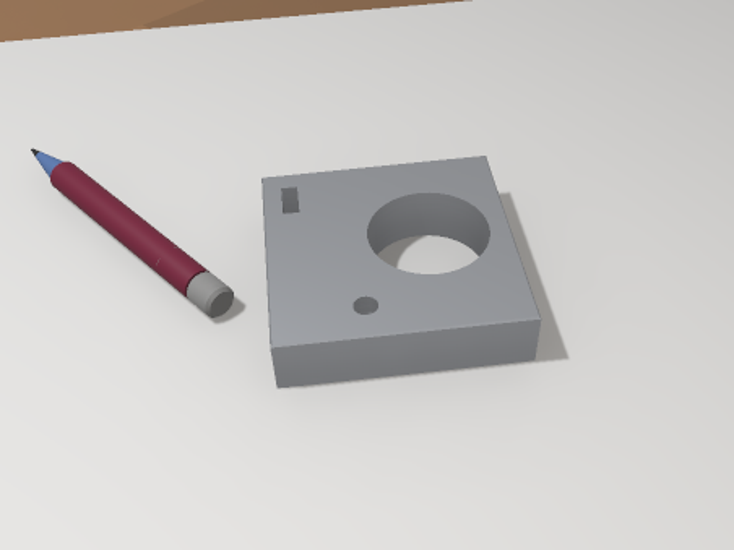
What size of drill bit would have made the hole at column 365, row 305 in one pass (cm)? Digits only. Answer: 0.7
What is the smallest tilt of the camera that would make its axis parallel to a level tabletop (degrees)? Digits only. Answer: 44
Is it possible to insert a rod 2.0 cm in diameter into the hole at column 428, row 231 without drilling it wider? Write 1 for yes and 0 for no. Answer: 1
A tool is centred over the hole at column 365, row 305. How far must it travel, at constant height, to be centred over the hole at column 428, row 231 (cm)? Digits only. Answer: 3.3
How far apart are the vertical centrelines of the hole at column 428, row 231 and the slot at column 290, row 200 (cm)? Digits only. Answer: 4.3
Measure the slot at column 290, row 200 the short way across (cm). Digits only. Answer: 0.5
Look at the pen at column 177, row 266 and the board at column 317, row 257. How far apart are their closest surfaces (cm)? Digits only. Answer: 1.0
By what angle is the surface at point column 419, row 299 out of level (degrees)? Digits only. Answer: 0
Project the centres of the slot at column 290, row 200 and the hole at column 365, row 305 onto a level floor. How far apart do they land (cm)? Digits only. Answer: 4.9
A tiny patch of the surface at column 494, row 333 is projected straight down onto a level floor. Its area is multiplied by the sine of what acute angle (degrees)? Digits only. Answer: 0
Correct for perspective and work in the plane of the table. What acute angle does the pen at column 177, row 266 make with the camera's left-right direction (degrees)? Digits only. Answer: 46
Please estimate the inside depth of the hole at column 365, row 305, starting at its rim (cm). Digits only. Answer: 0.6
